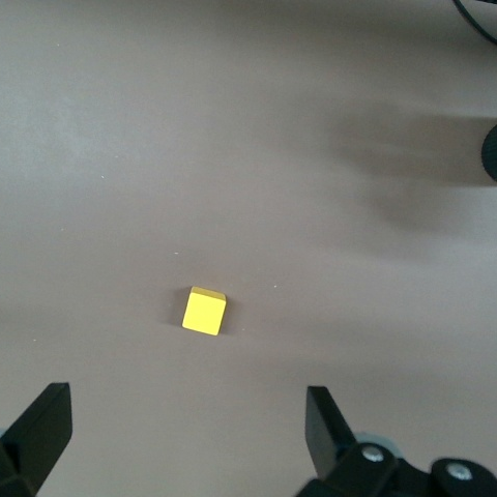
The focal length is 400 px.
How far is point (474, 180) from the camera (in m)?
0.566
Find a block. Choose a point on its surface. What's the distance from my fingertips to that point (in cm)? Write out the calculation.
Where the fingertips would meet: at (192, 396), depth: about 16.4 cm
Block: at (206, 305), depth: about 54.8 cm
Forward = object depth - fingertip depth = 54.8 - 16.4 = 38.4 cm
Right of the fingertips: about -0.6 cm
Down from the fingertips: about 1.7 cm
Total distance = sqrt(forward^2 + right^2 + down^2) = sqrt(38.4^2 + (-0.6)^2 + 1.7^2) = 38.4 cm
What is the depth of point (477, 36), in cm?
54.8
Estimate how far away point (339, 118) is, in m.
0.558
